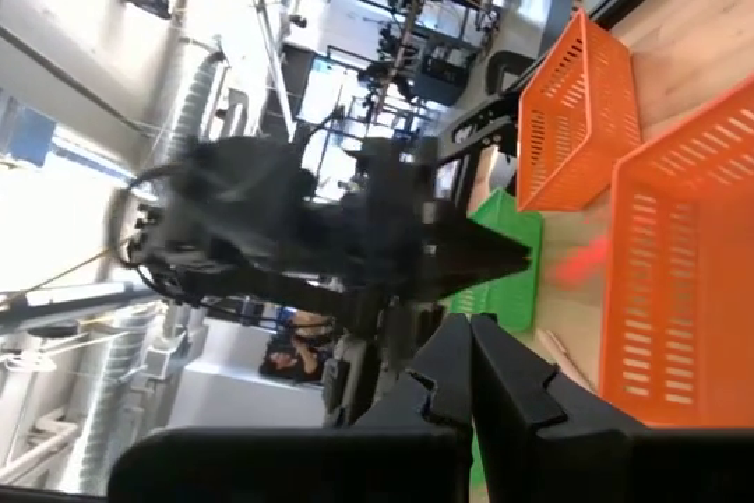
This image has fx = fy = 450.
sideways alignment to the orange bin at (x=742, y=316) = 148 millimeters to the right
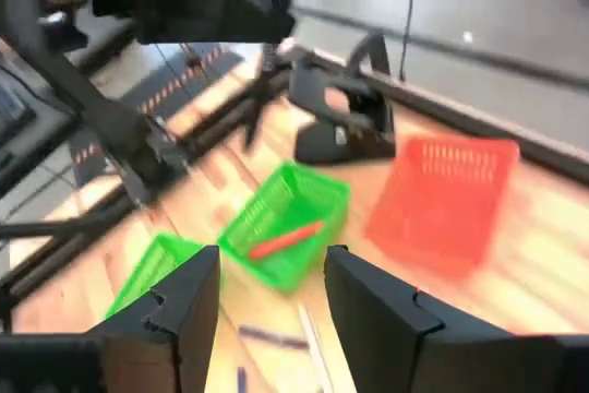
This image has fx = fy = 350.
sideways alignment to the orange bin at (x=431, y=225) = 208 millimeters to the right
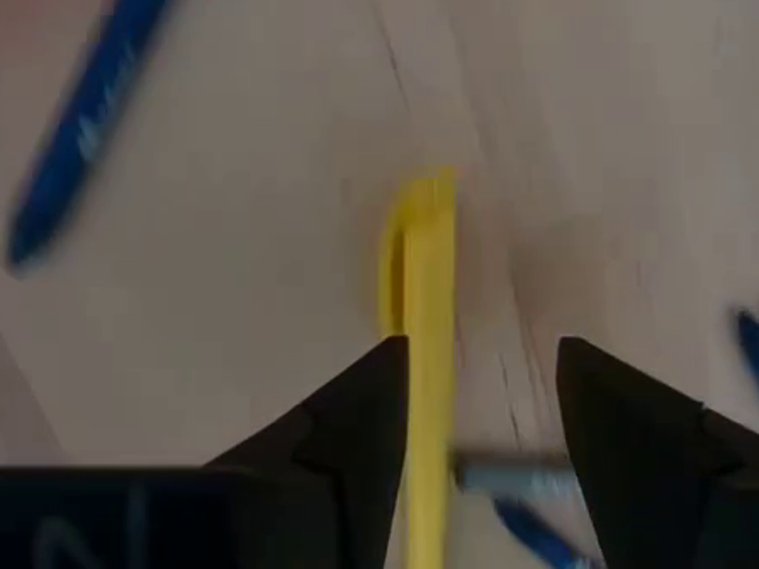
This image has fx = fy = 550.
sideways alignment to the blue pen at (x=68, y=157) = 84 millimeters to the left
